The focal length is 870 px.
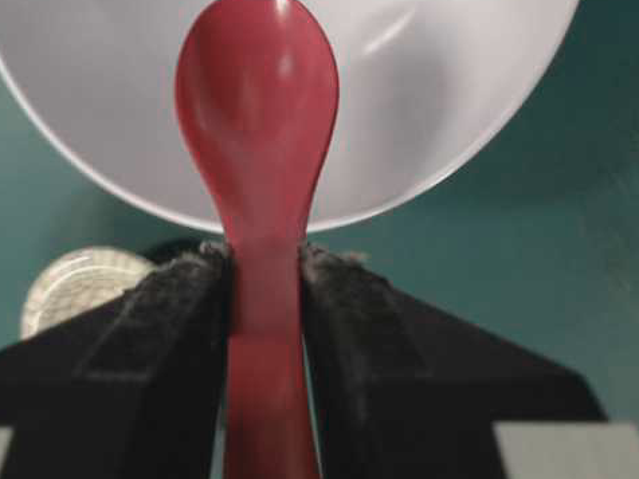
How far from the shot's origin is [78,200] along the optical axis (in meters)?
0.30

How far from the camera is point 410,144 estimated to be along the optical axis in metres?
0.21

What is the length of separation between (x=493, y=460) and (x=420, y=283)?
0.20m

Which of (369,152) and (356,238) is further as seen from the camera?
(356,238)

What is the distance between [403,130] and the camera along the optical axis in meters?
0.22

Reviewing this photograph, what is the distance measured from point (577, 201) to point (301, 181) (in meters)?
0.12

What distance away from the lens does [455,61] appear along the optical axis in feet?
0.71

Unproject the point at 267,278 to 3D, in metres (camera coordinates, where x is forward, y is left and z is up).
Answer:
(0.160, 0.010, -0.007)

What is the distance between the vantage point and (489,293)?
0.27m

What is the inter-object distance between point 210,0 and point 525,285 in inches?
5.05

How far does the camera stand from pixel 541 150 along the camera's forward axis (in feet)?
0.86

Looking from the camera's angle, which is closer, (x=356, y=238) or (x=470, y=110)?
(x=470, y=110)

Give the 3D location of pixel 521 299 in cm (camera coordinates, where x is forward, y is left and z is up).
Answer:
(27.2, -6.2, -1.9)

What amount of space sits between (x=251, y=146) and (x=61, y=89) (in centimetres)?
7.8

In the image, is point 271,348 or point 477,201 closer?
point 271,348

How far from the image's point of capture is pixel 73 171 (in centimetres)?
29.4

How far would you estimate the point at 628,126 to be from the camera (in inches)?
10.01

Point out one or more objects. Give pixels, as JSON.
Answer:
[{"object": "spoon", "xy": [257, 110]}]
